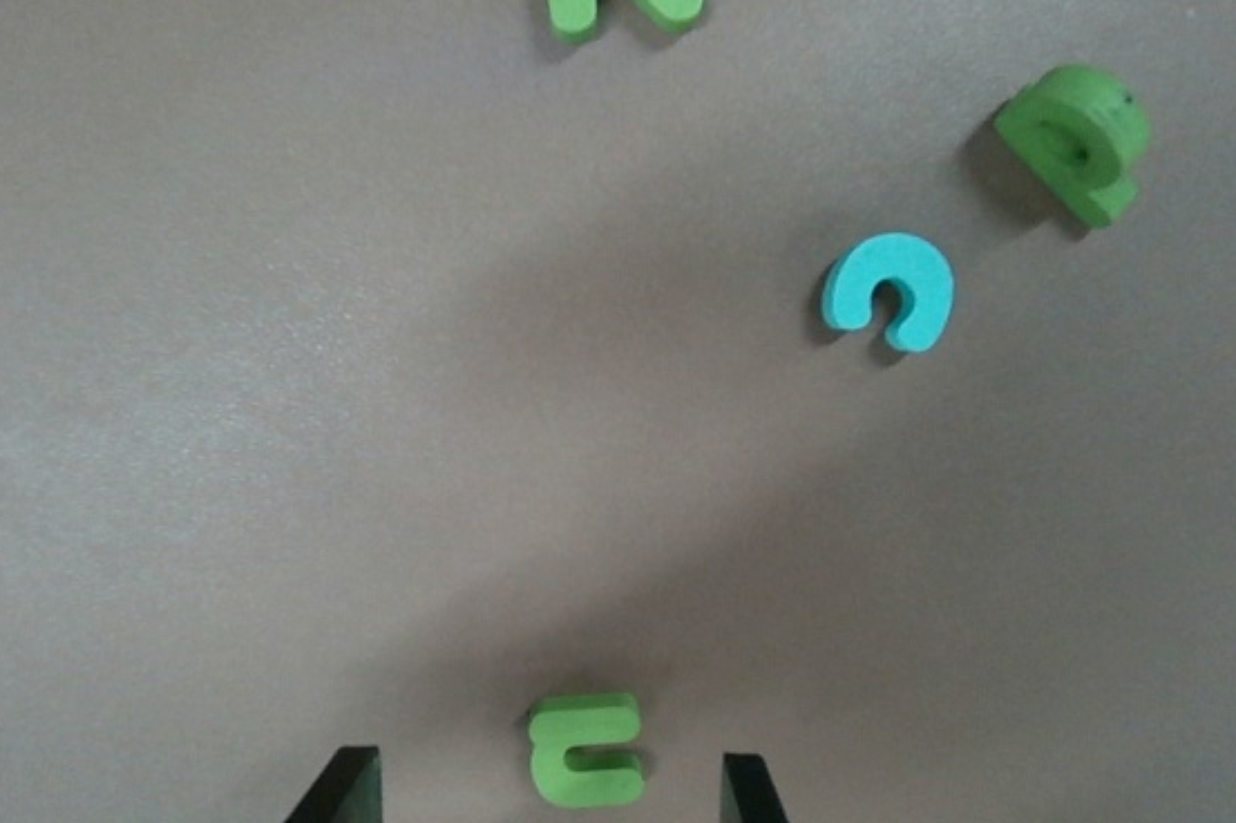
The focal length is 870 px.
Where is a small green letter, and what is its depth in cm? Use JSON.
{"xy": [575, 774], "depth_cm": 19.0}
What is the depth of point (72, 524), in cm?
18.2
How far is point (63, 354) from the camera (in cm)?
17.6
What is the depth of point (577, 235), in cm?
17.7
